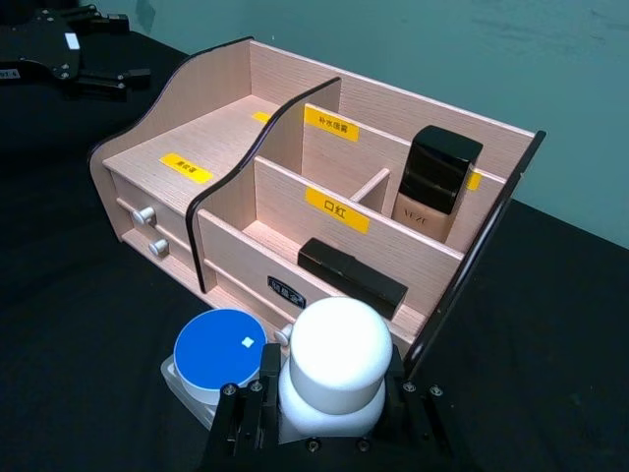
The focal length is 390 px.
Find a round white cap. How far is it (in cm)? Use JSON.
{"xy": [341, 346], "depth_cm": 12.4}
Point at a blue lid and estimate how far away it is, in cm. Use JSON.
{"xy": [219, 346], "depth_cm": 22.5}
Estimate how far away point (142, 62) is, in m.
0.668
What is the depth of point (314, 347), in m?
0.124
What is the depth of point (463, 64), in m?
0.416
